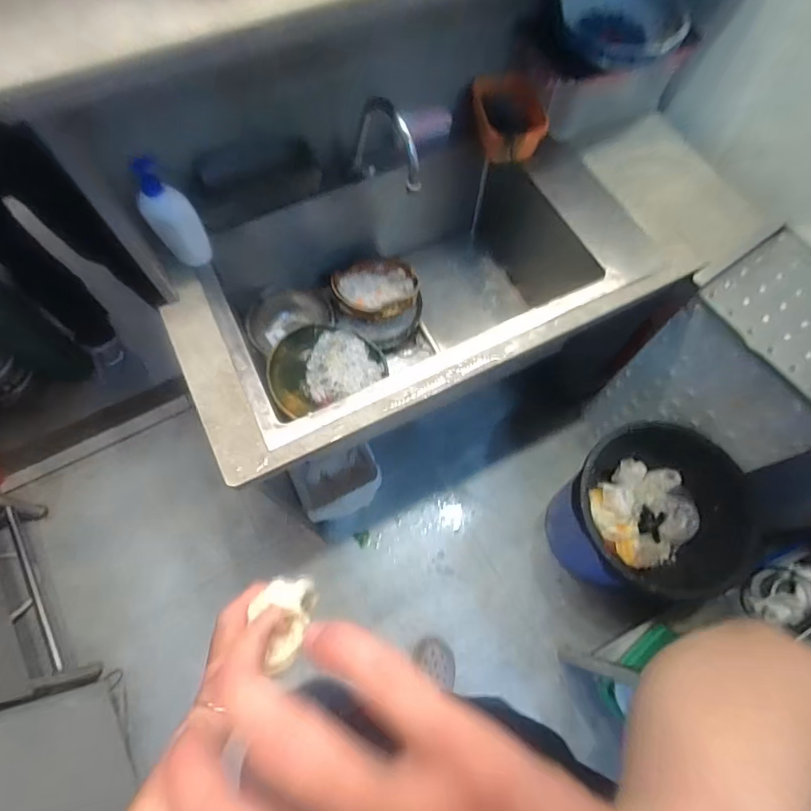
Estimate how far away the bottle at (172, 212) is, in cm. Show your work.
Edge pixels: (134, 161), (210, 263)
Real size ≈ 23.5 cm
Size in the image = √((210 - 134)² + (263 - 161)²) = 127 px
Focal length ≈ 480 px
Distance from the camera = focal length · real size / size in the image = 480 · 23.5 / 127 = 88.8 cm
